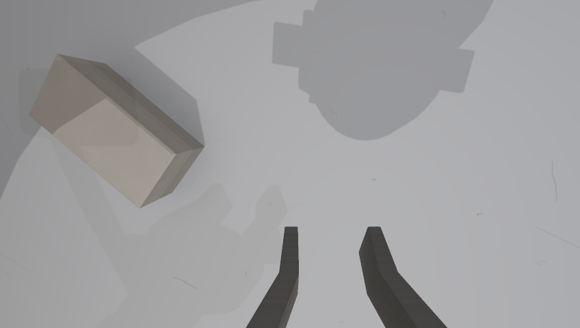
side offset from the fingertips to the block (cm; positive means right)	-14.1
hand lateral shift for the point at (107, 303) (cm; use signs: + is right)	-20.7
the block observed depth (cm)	18.9
